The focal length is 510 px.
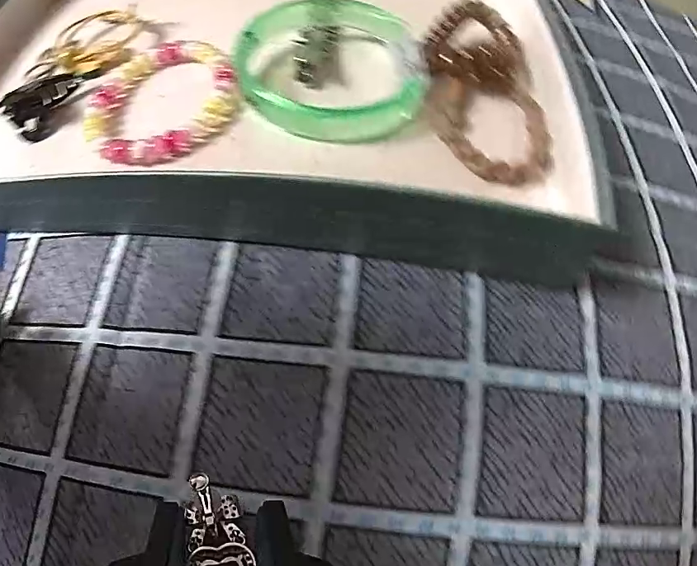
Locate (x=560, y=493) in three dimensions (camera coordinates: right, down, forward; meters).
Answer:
(0.062, 0.053, 0.124)

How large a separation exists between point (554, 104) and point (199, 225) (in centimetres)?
14.1

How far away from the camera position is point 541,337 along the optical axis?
148mm

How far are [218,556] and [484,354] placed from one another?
0.301 feet

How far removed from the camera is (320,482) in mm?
125

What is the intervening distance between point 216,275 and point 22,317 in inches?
2.78

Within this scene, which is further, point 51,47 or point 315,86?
point 51,47

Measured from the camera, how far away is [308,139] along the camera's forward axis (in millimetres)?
180

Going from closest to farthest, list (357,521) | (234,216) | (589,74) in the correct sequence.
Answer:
1. (357,521)
2. (234,216)
3. (589,74)

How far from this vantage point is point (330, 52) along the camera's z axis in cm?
20.8

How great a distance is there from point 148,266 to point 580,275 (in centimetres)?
14.3

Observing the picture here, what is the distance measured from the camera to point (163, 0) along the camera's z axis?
0.809 feet

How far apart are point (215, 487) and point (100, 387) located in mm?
48

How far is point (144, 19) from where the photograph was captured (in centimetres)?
23.6

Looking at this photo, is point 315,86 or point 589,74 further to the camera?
point 589,74

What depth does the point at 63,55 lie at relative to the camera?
0.20m

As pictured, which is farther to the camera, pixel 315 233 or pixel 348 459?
pixel 315 233

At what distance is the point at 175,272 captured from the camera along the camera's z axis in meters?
0.16

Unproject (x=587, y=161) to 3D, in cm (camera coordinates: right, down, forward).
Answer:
(7.7, -4.1, 14.6)

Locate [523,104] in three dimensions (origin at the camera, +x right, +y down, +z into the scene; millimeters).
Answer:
(76, -76, 196)

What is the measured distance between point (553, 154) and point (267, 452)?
145 millimetres

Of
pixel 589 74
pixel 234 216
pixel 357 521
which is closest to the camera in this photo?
pixel 357 521

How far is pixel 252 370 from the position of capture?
0.459ft
